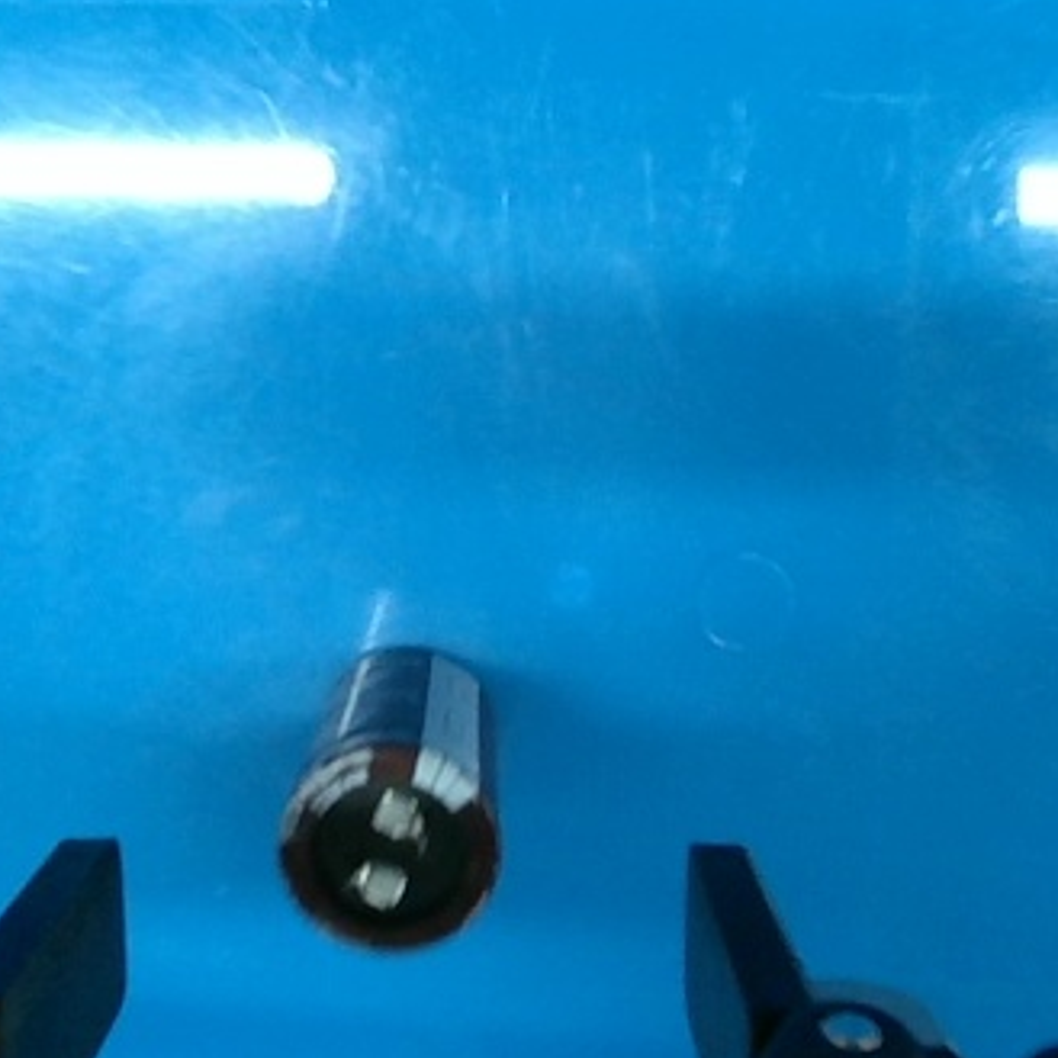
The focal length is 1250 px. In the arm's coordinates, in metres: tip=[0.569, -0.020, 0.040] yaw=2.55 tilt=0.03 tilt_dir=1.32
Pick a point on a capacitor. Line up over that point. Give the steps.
Capacitor: at (387, 853)
Going straight down, the gripper lands at: (401, 936)
Offset right in the picture ~ -0.001 m
Offset up in the picture ~ 0.012 m
Picture right, in the arm's axes = (cos(yaw), sin(yaw)) = (cos(2.55), sin(2.55)) = (-0.830, 0.558)
Picture up, in the arm's axes = (-sin(yaw), cos(yaw)) = (-0.558, -0.830)
Move = offset right * picture right + offset up * picture up = -0.001 * (-0.830, 0.558) + 0.012 * (-0.558, -0.830) = (-0.006, -0.011) m
New position = tip + move = (0.569, -0.020) + (-0.006, -0.011) = (0.563, -0.031) m
Length of the move = sqrt((-0.006)**2 + (-0.011)**2) = 0.013 m
Lined up before the move (within 0.02 m)? 0.013 < 0.02, so yes
